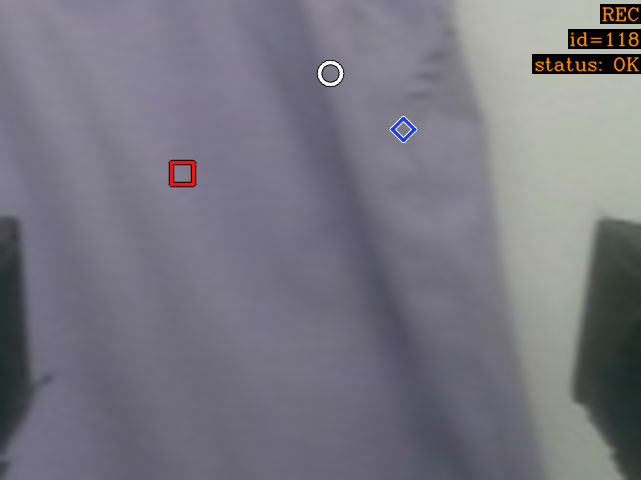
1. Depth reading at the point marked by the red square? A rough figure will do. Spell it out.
twenty-one centimetres
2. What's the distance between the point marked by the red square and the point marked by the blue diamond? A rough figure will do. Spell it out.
six centimetres
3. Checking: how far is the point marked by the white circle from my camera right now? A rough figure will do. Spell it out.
twenty-two centimetres
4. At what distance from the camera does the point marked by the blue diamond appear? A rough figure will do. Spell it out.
twenty-two centimetres
